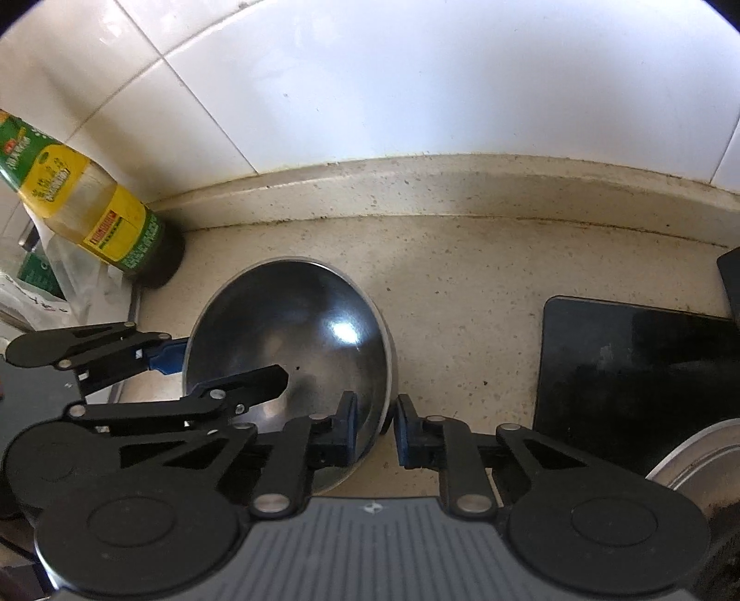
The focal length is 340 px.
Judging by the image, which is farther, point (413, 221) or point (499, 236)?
point (413, 221)

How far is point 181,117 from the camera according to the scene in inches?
7.30

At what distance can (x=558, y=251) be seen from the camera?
18.8 cm

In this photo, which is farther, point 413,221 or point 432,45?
point 413,221

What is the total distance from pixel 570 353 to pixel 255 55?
0.234m

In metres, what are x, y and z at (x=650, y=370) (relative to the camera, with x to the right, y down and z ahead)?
(0.154, 0.027, 0.141)

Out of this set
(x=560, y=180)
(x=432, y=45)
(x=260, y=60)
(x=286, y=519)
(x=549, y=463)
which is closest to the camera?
(x=286, y=519)

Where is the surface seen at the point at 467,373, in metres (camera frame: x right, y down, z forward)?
(0.054, 0.029, 0.181)

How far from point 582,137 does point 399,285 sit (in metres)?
0.145

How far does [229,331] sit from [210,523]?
0.449 feet

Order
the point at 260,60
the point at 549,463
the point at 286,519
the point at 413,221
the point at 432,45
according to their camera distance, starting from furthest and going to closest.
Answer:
the point at 413,221 > the point at 260,60 > the point at 432,45 > the point at 549,463 > the point at 286,519

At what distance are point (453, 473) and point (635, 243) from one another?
20.5 centimetres

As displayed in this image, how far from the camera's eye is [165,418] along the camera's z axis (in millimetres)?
110

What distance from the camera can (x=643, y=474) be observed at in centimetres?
12.3

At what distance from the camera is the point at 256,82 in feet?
0.515

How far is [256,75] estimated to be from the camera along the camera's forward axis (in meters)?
0.152

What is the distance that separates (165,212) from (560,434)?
368mm

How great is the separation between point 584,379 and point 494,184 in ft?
0.402

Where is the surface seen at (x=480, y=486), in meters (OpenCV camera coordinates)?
(0.022, 0.033, 0.061)

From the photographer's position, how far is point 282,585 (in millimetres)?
35

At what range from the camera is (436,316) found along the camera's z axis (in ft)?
0.654

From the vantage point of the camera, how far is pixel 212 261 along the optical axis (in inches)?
11.19

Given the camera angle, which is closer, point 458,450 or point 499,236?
point 458,450
